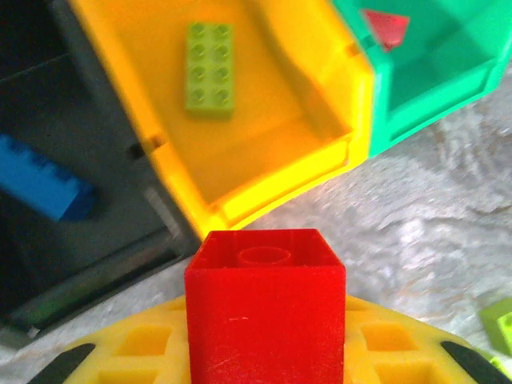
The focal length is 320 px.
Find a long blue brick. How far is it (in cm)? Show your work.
Location: (45, 186)
Endpoints: (26, 203), (51, 161)
Apparent size = sqrt((51 - 26)^2 + (203 - 161)^2) = 49 px
Actual size: about 2.8 cm
Distance from the camera = focal length * actual size / apparent size = 320 * 2.8 / 49 = 18.3 cm
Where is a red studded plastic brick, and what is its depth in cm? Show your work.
Location: (266, 290)
Endpoints: (186, 306), (344, 306)
Apparent size = 344 - 186 = 158 px
Actual size: about 2.9 cm
Distance from the camera = focal length * actual size / apparent size = 320 * 2.9 / 158 = 5.9 cm
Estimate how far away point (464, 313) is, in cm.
24.1
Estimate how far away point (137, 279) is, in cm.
18.5
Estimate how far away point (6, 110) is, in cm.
21.4
